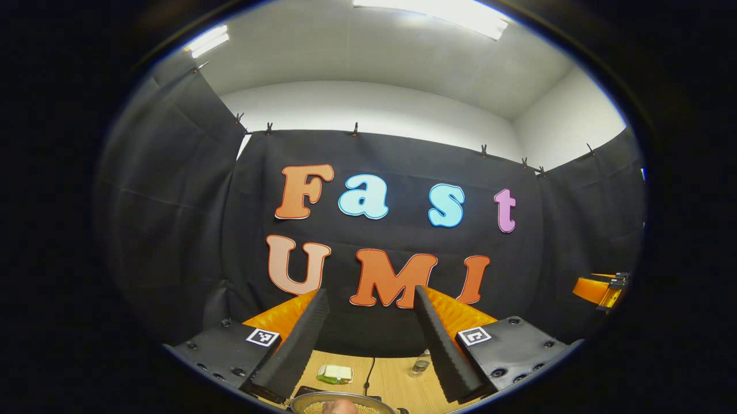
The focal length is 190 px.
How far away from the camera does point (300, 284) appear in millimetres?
709

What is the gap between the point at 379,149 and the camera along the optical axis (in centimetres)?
81.8

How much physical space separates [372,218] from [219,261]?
2.716ft

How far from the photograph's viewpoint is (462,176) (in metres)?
0.80

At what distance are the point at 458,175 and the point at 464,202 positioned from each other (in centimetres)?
14.8

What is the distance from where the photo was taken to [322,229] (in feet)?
2.46

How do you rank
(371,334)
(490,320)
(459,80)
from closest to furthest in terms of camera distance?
(490,320) → (371,334) → (459,80)

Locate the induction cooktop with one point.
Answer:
(304, 390)

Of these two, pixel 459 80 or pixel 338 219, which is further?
pixel 459 80

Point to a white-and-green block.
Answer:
(335,373)

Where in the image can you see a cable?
[367, 385]

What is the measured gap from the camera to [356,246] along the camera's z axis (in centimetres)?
73.2

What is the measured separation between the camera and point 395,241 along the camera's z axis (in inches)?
28.74

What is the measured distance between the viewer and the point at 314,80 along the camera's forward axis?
5.258 ft

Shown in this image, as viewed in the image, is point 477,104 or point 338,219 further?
point 477,104

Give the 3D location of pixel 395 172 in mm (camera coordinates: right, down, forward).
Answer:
(122, -179, 792)

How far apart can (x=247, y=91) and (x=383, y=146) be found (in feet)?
7.48

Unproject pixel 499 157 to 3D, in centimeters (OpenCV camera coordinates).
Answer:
(76.3, -33.3, 83.1)

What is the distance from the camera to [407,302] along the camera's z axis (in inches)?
26.76

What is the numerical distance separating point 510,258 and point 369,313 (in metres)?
0.76
